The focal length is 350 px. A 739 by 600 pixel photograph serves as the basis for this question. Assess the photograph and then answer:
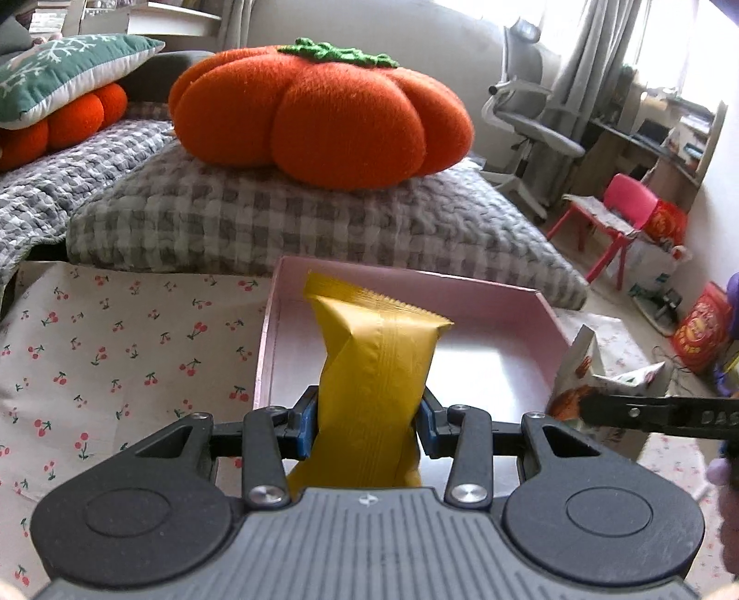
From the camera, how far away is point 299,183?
1.034ft

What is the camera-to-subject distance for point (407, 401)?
0.117 m

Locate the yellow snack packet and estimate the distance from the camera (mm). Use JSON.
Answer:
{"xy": [375, 378], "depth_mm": 116}

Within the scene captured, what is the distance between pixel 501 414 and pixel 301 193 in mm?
265

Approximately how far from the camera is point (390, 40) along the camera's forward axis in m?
1.509

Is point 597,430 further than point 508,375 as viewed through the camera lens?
No

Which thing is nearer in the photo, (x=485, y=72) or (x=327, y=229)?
(x=327, y=229)

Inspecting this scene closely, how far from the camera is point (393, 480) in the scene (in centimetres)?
11.5

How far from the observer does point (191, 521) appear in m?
0.047

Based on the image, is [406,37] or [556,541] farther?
[406,37]

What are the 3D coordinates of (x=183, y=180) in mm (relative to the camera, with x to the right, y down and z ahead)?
(-177, -129, 282)

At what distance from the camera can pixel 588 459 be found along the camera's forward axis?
6.2cm

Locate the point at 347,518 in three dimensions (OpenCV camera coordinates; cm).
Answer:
(-0.3, 3.6, 5.4)

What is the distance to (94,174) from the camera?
31.9 centimetres

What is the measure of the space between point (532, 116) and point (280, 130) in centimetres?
195.9

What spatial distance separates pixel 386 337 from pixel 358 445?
0.039 m

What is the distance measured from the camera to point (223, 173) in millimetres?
297

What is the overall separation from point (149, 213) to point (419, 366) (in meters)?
0.279
